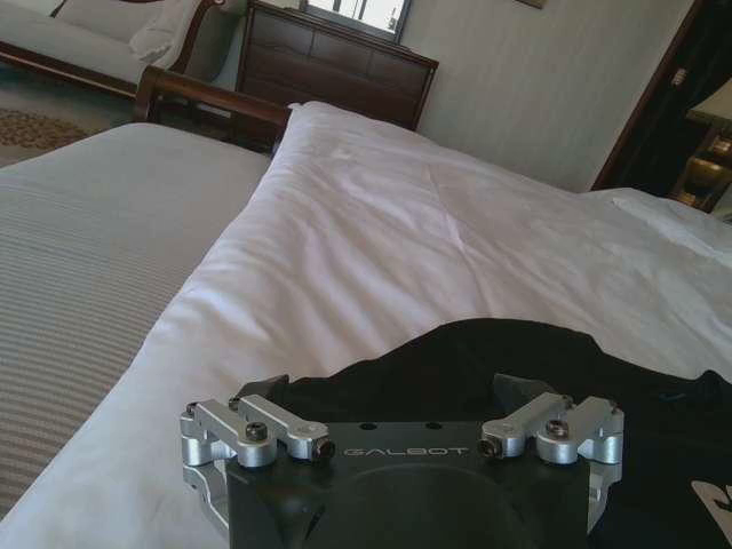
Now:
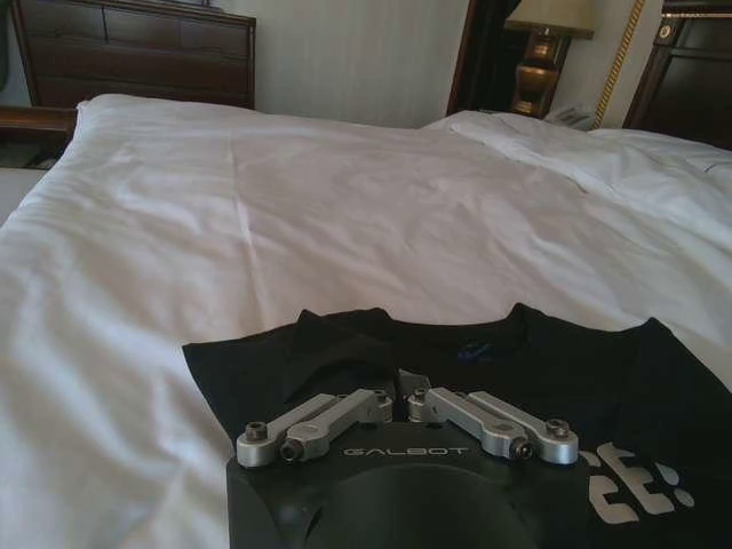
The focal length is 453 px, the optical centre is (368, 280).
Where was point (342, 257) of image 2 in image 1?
[538, 284]
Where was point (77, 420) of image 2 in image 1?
[365, 337]
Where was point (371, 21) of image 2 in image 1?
[542, 84]
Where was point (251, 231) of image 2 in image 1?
[461, 240]
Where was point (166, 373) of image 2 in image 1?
[421, 326]
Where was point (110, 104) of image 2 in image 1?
[322, 110]
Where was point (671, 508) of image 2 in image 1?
out of view
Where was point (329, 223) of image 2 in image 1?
[521, 253]
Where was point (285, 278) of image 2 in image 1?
[499, 285]
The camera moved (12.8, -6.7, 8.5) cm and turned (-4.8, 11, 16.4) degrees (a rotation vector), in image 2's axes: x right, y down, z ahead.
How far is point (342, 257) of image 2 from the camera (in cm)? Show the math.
Match in image 1: (538, 284)
Lens distortion: small
With the camera's turn undone = (538, 284) rotated by (4.8, -11, -16.4) degrees = (436, 213)
Shift in x = 436 − 342 = 94 px
Pixels from centre = 436 − 368 = 68 px
Depth = (focal length × move right − pixels from centre × move ahead) ÷ shift = (453 × 12.8 − 68 × 8.5) ÷ 94 = (5798.4 − 578) ÷ 94 = 5220.4 ÷ 94 = 55.5 cm
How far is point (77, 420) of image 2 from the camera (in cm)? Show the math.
Match in image 1: (365, 337)
Lens distortion: small
With the camera's turn undone = (365, 337) rotated by (4.8, -11, -16.4) degrees = (289, 311)
Shift in x = 289 − 77 = 212 px
Pixels from centre = 289 − 368 = -79 px
Depth = (focal length × move right − pixels from centre × move ahead) ÷ shift = (453 × 12.8 − (-79) × 8.5) ÷ 212 = (5798.4 − (-671.5)) ÷ 212 = 6469.9 ÷ 212 = 30.5 cm
